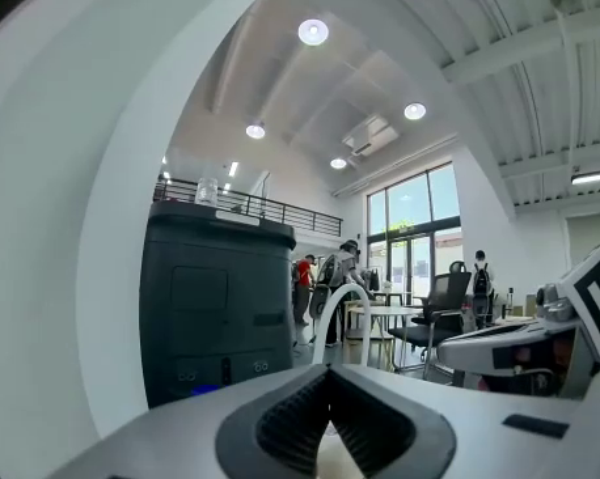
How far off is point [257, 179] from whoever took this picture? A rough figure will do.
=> 20 feet
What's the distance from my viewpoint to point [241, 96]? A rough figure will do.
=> 15 feet
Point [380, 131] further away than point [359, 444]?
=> Yes
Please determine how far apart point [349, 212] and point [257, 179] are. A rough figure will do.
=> 11 feet
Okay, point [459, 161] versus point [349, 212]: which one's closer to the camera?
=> Point [459, 161]
